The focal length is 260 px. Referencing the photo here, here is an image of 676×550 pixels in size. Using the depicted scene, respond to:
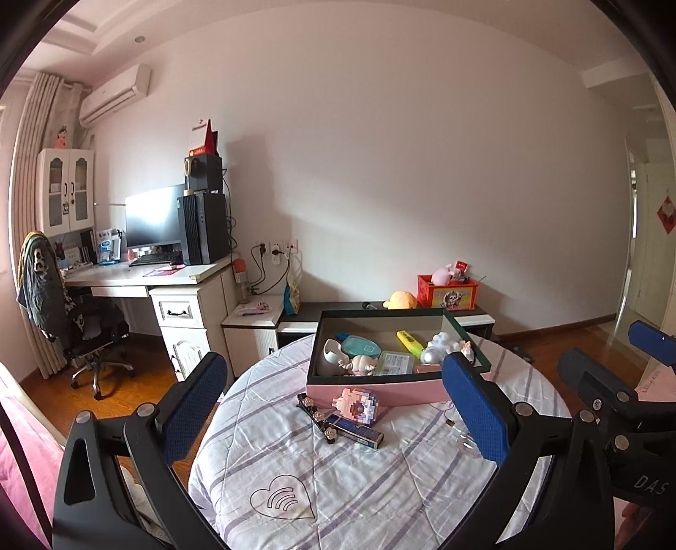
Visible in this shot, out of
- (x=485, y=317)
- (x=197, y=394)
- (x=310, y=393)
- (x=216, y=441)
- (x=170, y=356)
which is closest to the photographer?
(x=197, y=394)

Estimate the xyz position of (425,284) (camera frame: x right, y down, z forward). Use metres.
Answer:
(0.530, 0.031, 1.419)

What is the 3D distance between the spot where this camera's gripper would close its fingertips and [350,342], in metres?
0.339

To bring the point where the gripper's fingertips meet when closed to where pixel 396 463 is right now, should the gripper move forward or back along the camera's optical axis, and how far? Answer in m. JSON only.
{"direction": "forward", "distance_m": 0.111}

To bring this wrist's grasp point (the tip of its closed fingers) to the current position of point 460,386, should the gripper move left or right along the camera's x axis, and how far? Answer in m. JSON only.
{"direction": "right", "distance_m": 0.050}

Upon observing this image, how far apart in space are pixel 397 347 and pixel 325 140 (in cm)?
129.7

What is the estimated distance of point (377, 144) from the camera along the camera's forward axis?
1373 mm

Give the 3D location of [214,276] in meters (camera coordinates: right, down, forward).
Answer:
(-0.591, -0.013, 1.214)

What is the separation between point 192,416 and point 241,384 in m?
0.363

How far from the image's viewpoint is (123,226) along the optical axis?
151.9 cm

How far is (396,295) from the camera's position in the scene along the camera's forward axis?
1332mm

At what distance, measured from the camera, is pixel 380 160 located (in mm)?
1395

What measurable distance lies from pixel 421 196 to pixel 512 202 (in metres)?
0.701

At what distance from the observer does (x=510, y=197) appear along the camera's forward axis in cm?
141.5

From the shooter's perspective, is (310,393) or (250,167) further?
(250,167)

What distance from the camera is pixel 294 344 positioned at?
1.718 ft

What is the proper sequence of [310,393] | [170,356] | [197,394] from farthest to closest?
[170,356] → [310,393] → [197,394]

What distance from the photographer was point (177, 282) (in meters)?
1.027

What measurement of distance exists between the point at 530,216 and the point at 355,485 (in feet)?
6.482

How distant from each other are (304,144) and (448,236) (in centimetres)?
102.9

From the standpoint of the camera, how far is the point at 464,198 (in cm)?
143.2

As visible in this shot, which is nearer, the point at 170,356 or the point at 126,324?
the point at 170,356

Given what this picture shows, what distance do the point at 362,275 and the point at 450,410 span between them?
1262 millimetres

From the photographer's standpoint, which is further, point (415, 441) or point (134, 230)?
point (134, 230)

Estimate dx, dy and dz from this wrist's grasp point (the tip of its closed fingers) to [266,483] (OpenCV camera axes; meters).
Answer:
(-0.072, 0.191, 0.085)

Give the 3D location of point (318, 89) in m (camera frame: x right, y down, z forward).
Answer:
(-0.083, -1.155, 1.285)

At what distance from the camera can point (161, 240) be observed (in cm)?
136.5
